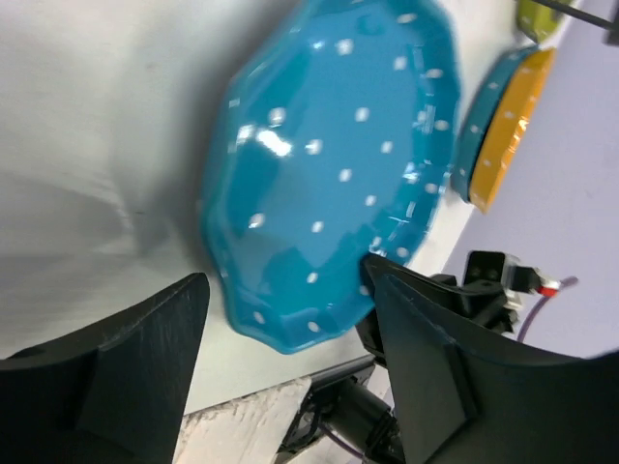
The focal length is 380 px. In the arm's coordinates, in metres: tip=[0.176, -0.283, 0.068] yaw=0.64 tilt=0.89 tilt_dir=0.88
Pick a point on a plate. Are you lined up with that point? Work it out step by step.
Plate: at (338, 164)
Going straight down, the gripper lands at: (225, 239)
Gap right in the picture ≈ 0.085 m
Gap up in the picture ≈ 0.002 m
Picture right, in the arm's axes = (cos(yaw), sin(yaw)) = (cos(0.64), sin(0.64)) = (0.802, 0.597)
Picture up, in the arm's axes = (-sin(yaw), cos(yaw)) = (-0.597, 0.802)
Move = gap right × picture right + gap up × picture up = 0.085 × (0.802, 0.597) + 0.002 × (-0.597, 0.802) = (0.067, 0.052) m
Goal = tip + move = (0.176, -0.283) + (0.067, 0.052) = (0.243, -0.231) m
Distance to move = √(0.067² + 0.052²) = 0.085 m
Lined up (within 0.02 m)? 0.085 ≥ 0.02, so no
